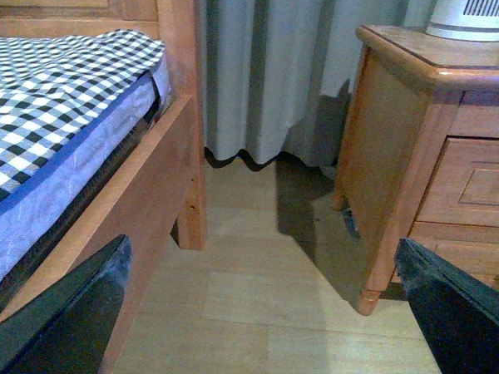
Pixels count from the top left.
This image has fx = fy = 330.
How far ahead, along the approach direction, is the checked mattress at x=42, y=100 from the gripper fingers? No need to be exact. 21 centimeters
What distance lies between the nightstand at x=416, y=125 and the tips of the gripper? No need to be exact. 44 centimeters
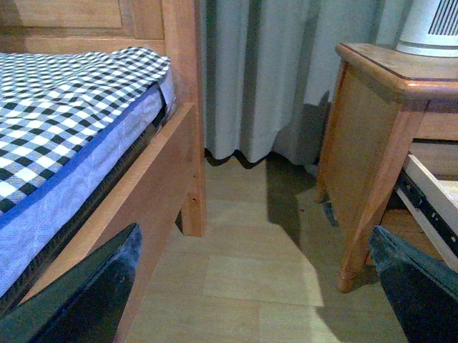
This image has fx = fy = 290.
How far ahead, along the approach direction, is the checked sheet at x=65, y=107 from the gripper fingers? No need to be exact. 20 centimeters
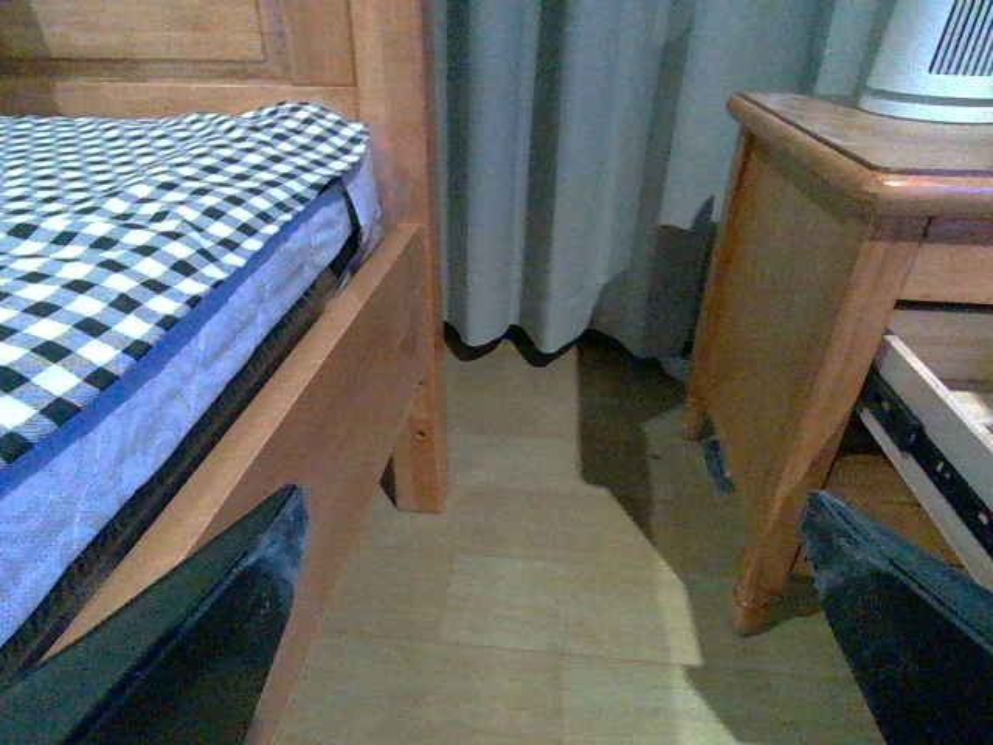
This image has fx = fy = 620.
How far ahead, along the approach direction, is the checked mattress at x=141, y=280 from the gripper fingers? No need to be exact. 17 centimeters
